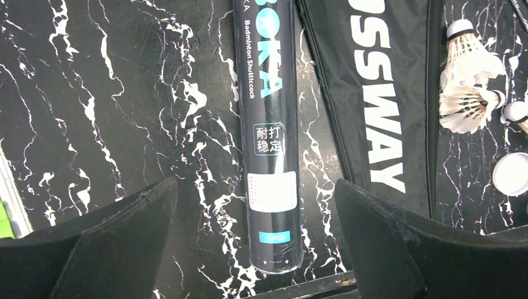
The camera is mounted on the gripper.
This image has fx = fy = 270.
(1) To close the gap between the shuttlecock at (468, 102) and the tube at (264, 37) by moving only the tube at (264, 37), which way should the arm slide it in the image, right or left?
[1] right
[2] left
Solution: [1] right
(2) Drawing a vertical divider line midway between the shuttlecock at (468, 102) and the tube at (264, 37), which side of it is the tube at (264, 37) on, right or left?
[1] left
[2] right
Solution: [1] left
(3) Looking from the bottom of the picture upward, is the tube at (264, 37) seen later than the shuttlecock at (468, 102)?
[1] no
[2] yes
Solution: [2] yes
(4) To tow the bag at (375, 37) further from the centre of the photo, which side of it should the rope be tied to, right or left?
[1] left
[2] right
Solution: [2] right
